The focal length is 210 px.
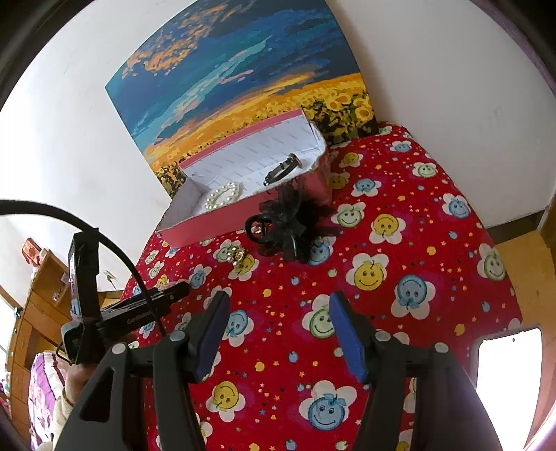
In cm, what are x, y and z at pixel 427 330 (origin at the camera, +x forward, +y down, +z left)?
(11.9, 6.7, -11.0)

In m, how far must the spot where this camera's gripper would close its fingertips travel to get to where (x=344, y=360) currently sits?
0.07

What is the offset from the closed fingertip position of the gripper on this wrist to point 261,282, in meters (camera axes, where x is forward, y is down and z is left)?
(0.091, 0.008, 0.019)

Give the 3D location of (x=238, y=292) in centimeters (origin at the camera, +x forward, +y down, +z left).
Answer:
(22.5, 5.7, 4.3)

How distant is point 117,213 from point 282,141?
2.291 feet

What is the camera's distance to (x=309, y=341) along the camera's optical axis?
0.514 ft

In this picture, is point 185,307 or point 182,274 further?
point 182,274

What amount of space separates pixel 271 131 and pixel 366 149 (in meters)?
0.16

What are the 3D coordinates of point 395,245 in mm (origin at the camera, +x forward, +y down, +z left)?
(177, 5, -109)

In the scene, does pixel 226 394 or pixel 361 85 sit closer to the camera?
pixel 226 394

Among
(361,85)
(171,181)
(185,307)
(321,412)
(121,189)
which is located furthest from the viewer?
(121,189)

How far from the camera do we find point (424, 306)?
0.13 metres

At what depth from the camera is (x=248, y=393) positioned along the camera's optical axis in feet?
0.47

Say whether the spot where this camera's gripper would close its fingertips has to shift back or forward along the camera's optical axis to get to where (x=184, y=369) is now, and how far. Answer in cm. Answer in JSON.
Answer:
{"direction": "back", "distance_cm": 6.8}

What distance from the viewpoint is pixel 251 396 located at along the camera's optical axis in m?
0.14

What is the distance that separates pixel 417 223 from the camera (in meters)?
0.18

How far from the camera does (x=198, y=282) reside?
264 mm

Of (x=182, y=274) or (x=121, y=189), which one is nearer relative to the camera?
(x=182, y=274)

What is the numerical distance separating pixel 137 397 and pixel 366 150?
369 millimetres

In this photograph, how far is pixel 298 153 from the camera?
372 mm

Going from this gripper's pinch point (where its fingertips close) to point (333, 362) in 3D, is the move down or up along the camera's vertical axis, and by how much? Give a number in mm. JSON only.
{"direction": "down", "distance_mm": 55}

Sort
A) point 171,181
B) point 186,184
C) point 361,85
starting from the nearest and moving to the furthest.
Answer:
point 361,85 < point 186,184 < point 171,181

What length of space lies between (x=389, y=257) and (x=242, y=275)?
6.19 inches

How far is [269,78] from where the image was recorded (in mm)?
289

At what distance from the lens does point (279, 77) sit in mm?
286

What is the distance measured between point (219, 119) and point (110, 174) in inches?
18.68

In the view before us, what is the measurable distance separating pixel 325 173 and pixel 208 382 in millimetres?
261
